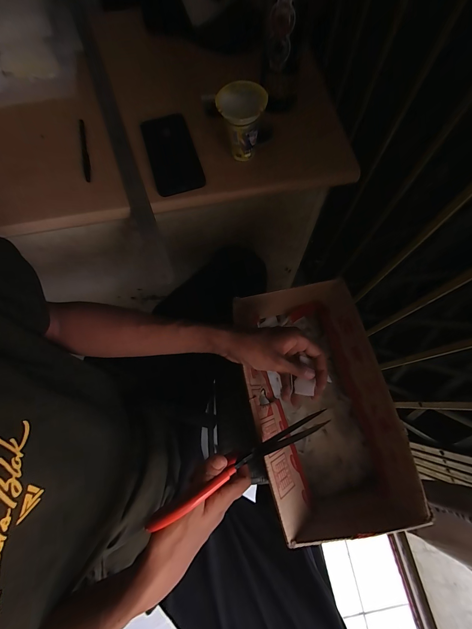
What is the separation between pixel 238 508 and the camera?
19.11 inches

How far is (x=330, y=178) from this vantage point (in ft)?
1.39

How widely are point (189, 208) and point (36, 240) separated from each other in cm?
27.3

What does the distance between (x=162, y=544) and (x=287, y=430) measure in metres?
0.17

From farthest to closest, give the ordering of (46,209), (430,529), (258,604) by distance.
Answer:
(46,209) → (258,604) → (430,529)

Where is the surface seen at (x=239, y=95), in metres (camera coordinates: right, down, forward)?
(0.005, -0.302, 0.357)

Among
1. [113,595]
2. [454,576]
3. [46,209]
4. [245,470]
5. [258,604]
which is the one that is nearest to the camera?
[113,595]

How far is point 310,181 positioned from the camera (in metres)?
0.42

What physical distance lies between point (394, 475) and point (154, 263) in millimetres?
571

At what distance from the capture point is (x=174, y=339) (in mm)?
322

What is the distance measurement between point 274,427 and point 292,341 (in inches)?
5.13

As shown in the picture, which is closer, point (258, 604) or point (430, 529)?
point (430, 529)

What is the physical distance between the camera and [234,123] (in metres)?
0.36

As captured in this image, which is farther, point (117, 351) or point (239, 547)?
point (239, 547)

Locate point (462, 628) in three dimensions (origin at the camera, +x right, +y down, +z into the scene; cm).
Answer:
(68.2, 94.4, 78.1)

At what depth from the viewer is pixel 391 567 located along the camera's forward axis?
842mm

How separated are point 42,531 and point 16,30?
0.68 meters

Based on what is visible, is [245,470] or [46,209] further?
[46,209]

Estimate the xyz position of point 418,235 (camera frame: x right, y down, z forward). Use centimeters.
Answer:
(34.9, -15.1, 49.7)

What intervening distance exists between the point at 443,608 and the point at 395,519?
3.131 ft

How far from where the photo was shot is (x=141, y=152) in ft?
1.62

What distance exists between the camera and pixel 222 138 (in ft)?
1.42

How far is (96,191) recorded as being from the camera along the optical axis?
42.5 cm
